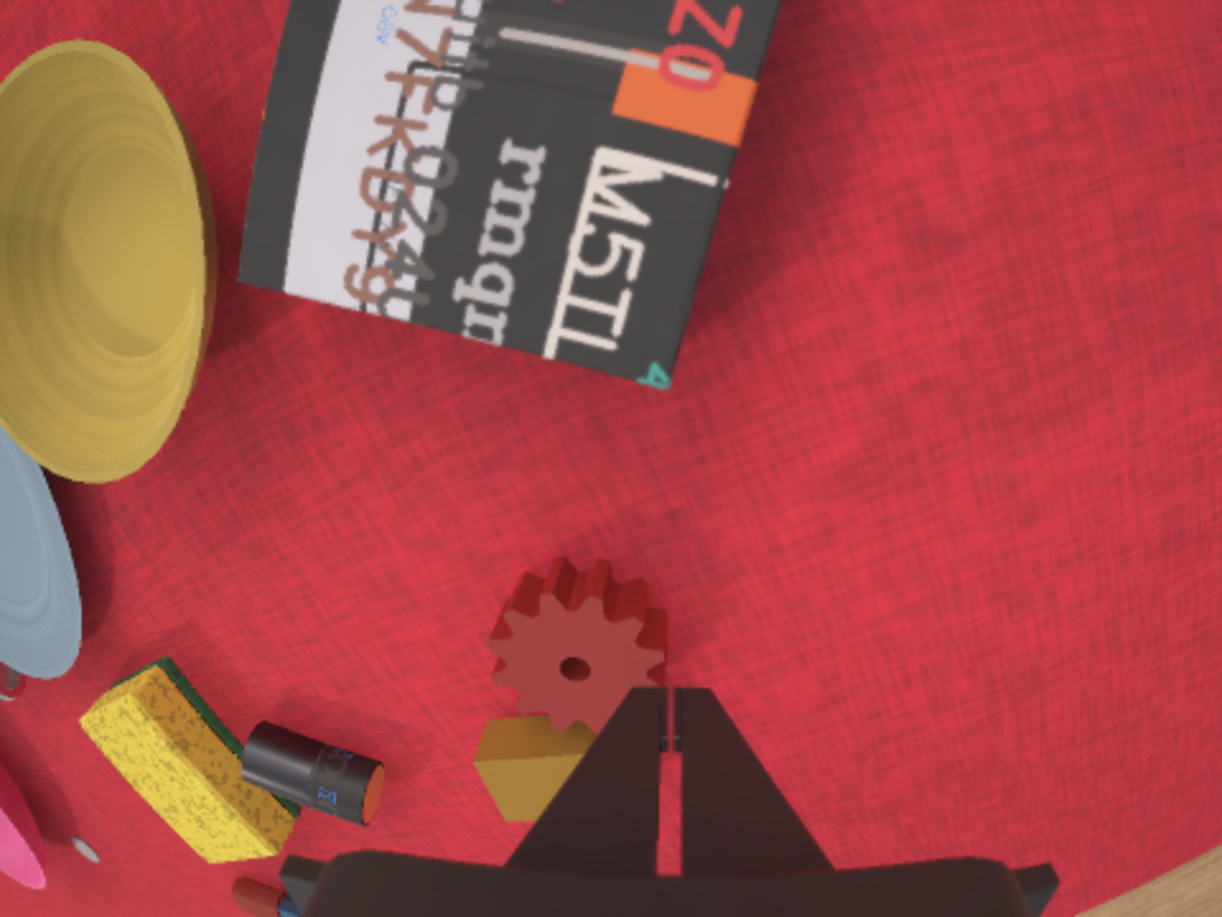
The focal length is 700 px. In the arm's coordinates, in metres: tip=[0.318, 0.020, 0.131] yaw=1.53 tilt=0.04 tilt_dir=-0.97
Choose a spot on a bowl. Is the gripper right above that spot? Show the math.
Bowl: pixel (82, 261)
Where the gripper would land: (676, 600)
Gap right in the picture ≈ -0.189 m
Gap up in the picture ≈ 0.108 m
Picture right, in the arm's axes = (cos(yaw), sin(yaw)) = (cos(1.53), sin(1.53)) = (0.041, 0.999)
Picture up, in the arm's axes = (-sin(yaw), cos(yaw)) = (-0.999, 0.041)
Move = gap right * picture right + gap up * picture up = -0.189 * (0.041, 0.999) + 0.108 * (-0.999, 0.041) = (-0.116, -0.184) m
Goal = tip + move = (0.318, 0.020) + (-0.116, -0.184) = (0.202, -0.164) m
Distance to move = sqrt((-0.116)^2 + (-0.184)^2) = 0.218 m
Lined up (within 0.02 m)? 0.218 >= 0.02, so no
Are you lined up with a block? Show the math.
Block: pixel (528, 762)
Where the gripper would land: (676, 600)
Gap right in the picture ≈ -0.045 m
Gap up in the picture ≈ -0.050 m
Picture right, in the arm's axes = (cos(yaw), sin(yaw)) = (cos(1.53), sin(1.53)) = (0.041, 0.999)
Picture up, in the arm's axes = (-sin(yaw), cos(yaw)) = (-0.999, 0.041)
Move = gap right * picture right + gap up * picture up = -0.045 * (0.041, 0.999) + (-0.050) * (-0.999, 0.041) = (0.048, -0.047) m
Goal = tip + move = (0.318, 0.020) + (0.048, -0.047) = (0.366, -0.027) m
Distance to move = sqrt(0.048^2 + (-0.047)^2) = 0.067 m
Lined up (within 0.02 m)? 0.067 >= 0.02, so no
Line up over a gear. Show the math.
Gear: pixel (584, 630)
Where the gripper would land: (676, 600)
Gap right in the picture ≈ -0.023 m
Gap up in the picture ≈ 0.003 m
Picture right, in the arm's axes = (cos(yaw), sin(yaw)) = (cos(1.53), sin(1.53)) = (0.041, 0.999)
Picture up, in the arm's axes = (-sin(yaw), cos(yaw)) = (-0.999, 0.041)
Move = gap right * picture right + gap up * picture up = -0.023 * (0.041, 0.999) + 0.003 * (-0.999, 0.041) = (-0.004, -0.023) m
Goal = tip + move = (0.318, 0.020) + (-0.004, -0.023) = (0.314, -0.003) m
Distance to move = sqrt((-0.004)^2 + (-0.023)^2) = 0.023 m
Already lined up (within 0.02 m)? 0.023 >= 0.02, so no
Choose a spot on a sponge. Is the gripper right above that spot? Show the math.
Sponge: pixel (187, 765)
Where the gripper would land: (676, 600)
Gap right in the picture ≈ -0.185 m
Gap up in the picture ≈ -0.075 m
Picture right, in the arm's axes = (cos(yaw), sin(yaw)) = (cos(1.53), sin(1.53)) = (0.041, 0.999)
Picture up, in the arm's axes = (-sin(yaw), cos(yaw)) = (-0.999, 0.041)
Move = gap right * picture right + gap up * picture up = -0.185 * (0.041, 0.999) + (-0.075) * (-0.999, 0.041) = (0.067, -0.188) m
Goal = tip + move = (0.318, 0.020) + (0.067, -0.188) = (0.385, -0.168) m
Distance to move = sqrt(0.067^2 + (-0.188)^2) = 0.200 m
Lined up (within 0.02 m)? 0.200 >= 0.02, so no
